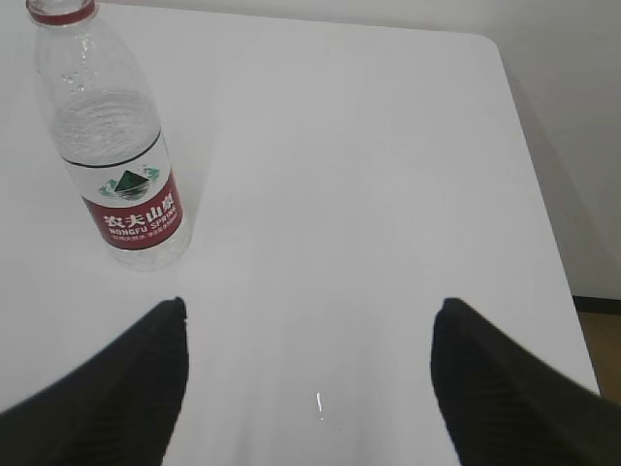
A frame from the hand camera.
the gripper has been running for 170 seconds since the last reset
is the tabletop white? yes, it's white
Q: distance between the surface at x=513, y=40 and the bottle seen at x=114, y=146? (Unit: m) Approx. 0.553 meters
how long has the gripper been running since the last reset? it's been running for 170 seconds.
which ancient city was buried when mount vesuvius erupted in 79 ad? pompeii, in italy
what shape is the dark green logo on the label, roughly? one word triangle
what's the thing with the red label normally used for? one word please drinking
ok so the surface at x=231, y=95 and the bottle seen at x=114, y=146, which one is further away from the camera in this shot The surface at x=231, y=95
